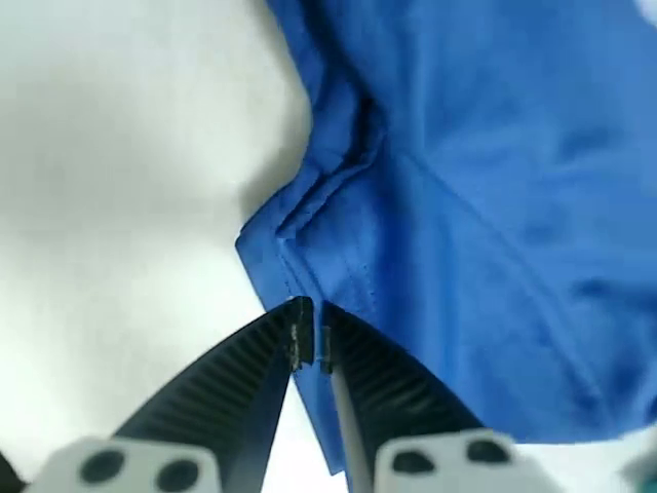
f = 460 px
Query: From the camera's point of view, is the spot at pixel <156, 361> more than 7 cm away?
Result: yep
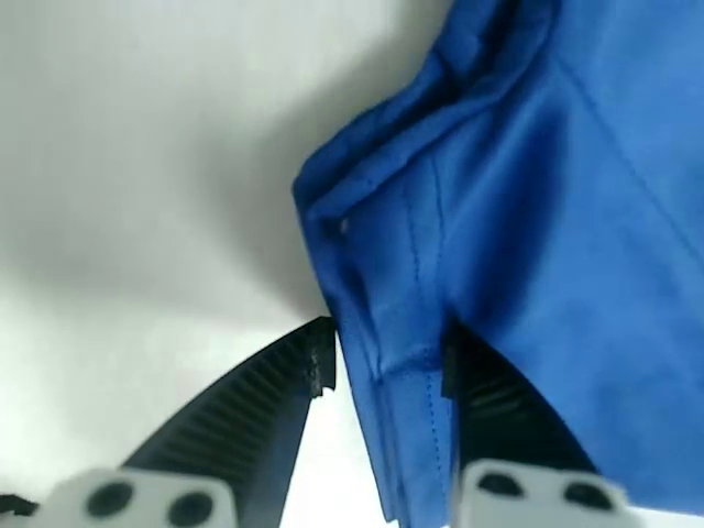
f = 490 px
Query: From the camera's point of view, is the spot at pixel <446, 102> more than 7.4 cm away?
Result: yep
